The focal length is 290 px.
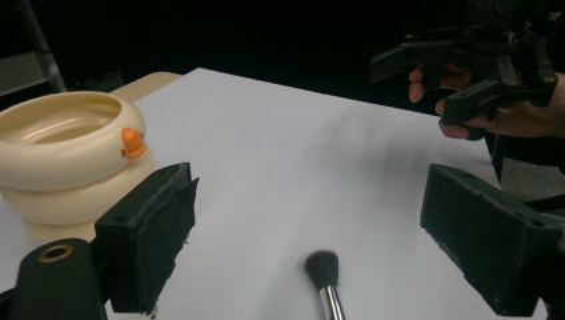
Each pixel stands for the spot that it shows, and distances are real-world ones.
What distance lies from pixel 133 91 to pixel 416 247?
506mm

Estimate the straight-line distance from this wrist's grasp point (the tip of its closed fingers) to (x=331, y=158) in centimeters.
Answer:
24.8

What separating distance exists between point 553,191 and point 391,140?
1481 millimetres

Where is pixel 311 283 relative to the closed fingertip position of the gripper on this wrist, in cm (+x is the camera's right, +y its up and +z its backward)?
(1.3, -8.8, -11.0)

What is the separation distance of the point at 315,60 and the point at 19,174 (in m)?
0.499

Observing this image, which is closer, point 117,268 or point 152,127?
point 117,268

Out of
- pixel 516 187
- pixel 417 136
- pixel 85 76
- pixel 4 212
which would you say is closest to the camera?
pixel 4 212

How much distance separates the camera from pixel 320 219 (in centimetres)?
27.6

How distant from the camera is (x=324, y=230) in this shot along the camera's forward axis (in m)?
0.267

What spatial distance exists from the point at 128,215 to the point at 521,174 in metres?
1.855

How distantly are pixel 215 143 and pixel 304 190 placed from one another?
0.133 m

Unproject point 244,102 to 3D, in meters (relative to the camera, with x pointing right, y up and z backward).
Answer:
(-0.061, 0.093, -0.460)

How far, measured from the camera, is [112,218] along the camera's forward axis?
0.204 feet

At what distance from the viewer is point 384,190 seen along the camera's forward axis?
31.6cm

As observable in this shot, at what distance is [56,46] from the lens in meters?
1.462

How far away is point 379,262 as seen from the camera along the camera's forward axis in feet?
0.798

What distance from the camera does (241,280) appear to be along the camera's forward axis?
0.221 meters

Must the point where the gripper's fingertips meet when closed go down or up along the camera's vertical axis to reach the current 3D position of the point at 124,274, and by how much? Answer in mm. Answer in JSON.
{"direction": "down", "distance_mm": 18}

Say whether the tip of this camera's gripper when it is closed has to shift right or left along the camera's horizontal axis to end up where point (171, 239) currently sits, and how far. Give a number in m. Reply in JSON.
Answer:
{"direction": "left", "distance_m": 0.040}

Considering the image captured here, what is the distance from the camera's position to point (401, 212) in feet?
0.953

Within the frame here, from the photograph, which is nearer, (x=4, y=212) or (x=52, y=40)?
(x=4, y=212)

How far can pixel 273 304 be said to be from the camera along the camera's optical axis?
8.21 inches

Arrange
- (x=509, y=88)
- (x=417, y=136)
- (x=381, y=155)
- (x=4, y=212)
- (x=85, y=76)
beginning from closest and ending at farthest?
(x=509, y=88)
(x=4, y=212)
(x=381, y=155)
(x=417, y=136)
(x=85, y=76)

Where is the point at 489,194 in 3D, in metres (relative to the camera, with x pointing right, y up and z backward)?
(0.047, -0.008, -0.064)

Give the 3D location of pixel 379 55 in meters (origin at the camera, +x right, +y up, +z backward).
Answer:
(0.095, 0.103, -0.283)

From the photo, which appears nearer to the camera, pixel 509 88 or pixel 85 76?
pixel 509 88

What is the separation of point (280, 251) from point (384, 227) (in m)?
0.103
